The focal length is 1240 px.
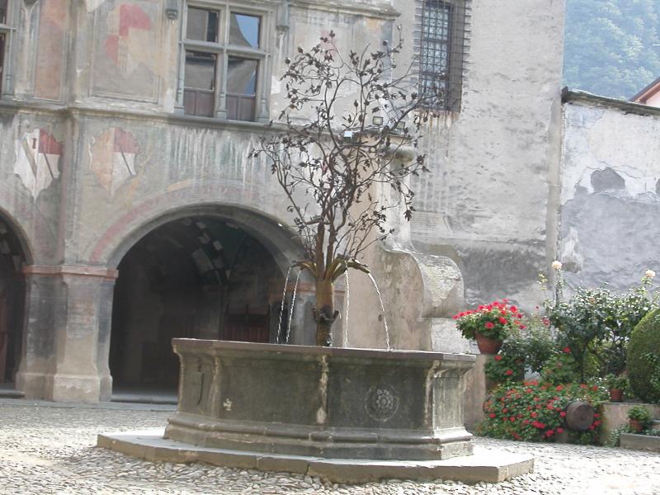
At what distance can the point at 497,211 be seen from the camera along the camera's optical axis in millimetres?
23375

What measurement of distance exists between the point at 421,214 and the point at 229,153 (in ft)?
16.7

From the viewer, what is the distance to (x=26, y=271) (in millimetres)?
18078

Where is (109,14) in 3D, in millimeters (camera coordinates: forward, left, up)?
(18156, 3226, 3407)

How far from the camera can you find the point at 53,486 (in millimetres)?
8016

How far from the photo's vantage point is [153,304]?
78.9 feet

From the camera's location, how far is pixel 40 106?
709 inches

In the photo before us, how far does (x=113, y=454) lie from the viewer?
384 inches

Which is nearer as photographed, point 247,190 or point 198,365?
point 198,365

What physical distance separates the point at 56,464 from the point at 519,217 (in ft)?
50.7

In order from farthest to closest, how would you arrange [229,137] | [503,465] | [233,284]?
[233,284] > [229,137] > [503,465]

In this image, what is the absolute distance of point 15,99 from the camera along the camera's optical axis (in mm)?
17859

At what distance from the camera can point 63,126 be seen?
18203mm

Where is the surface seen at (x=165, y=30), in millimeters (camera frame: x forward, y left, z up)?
(18469, 2448, 3233)

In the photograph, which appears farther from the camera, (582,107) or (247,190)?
(582,107)

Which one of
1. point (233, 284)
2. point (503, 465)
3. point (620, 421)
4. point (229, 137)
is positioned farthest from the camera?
point (233, 284)

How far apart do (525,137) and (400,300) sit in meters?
6.80

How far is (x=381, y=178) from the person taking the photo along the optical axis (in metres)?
18.5

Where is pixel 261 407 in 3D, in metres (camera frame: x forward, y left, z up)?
(9.30, 0.51, -1.20)

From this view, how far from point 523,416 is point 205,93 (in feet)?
24.4

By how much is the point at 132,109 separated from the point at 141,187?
1153 mm

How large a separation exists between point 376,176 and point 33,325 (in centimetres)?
558

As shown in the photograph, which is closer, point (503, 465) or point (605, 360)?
point (503, 465)
